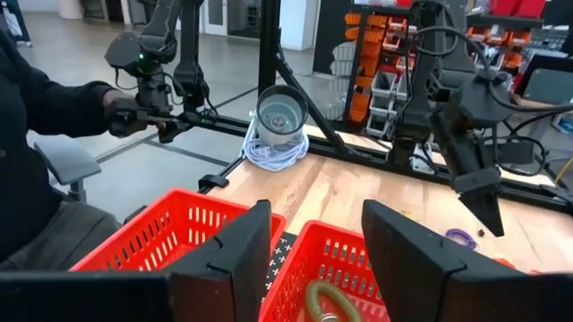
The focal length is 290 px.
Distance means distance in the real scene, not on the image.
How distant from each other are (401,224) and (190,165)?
230.9 centimetres

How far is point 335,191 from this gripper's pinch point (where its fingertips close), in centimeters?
52.3

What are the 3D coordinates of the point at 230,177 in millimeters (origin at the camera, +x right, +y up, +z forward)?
(-126, -33, 639)

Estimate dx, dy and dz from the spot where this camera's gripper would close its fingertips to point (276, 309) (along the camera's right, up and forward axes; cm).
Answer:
(-1.8, -7.5, 7.2)

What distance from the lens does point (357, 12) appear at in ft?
8.179

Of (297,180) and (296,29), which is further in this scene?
(296,29)

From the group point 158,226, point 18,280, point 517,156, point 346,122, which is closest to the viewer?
point 18,280

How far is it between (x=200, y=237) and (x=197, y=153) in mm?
2248

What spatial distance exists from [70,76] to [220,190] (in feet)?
12.751

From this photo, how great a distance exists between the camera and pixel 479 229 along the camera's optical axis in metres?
0.549

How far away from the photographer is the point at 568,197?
632 millimetres

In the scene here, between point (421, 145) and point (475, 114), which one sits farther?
point (421, 145)

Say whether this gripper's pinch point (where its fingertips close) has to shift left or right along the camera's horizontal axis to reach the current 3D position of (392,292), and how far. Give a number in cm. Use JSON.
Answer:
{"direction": "right", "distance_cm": 1.9}

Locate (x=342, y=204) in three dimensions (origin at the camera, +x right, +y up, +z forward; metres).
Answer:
(0.111, -0.085, 0.585)

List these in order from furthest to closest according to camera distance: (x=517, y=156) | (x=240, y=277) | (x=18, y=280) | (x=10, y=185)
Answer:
(x=10, y=185)
(x=517, y=156)
(x=240, y=277)
(x=18, y=280)

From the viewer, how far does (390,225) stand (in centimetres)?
8.2

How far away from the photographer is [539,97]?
6.155 feet

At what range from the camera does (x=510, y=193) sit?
64.4 cm

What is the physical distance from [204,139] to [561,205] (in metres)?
2.450

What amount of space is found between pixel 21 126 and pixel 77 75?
369.6 centimetres

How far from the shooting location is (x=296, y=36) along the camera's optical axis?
5279 millimetres

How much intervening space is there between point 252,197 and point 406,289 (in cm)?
52.1

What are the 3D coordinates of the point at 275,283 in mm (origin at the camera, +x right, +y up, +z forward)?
(-8, -77, 183)

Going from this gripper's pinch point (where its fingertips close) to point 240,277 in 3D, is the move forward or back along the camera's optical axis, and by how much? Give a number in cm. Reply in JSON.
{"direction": "back", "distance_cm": 4.6}

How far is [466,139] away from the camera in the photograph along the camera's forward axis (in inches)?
17.14

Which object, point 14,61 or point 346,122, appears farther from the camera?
point 346,122

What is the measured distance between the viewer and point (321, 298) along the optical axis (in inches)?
9.05
